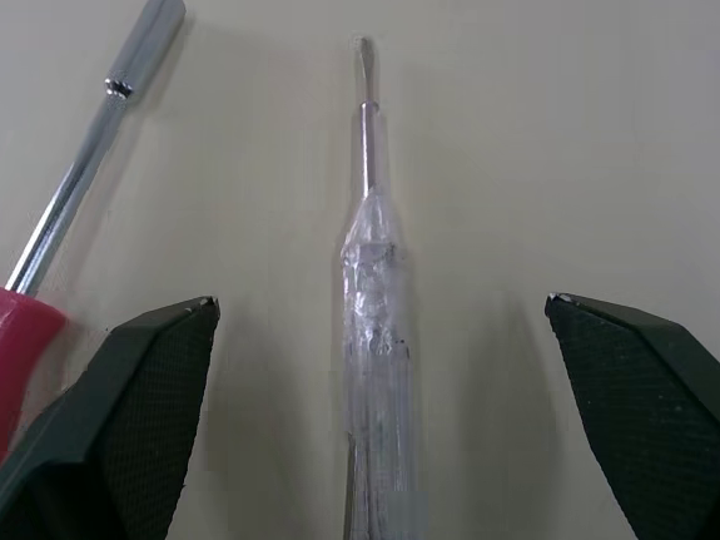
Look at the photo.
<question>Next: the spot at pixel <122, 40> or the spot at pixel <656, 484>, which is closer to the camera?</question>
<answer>The spot at pixel <656, 484></answer>
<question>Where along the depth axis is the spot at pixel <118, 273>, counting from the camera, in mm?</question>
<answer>112 mm</answer>
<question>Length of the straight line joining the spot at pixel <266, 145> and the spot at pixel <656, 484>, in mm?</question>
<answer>106 mm</answer>
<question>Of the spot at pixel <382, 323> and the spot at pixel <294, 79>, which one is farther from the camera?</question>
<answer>The spot at pixel <294, 79></answer>
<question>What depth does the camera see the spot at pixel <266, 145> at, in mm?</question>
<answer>125 mm</answer>
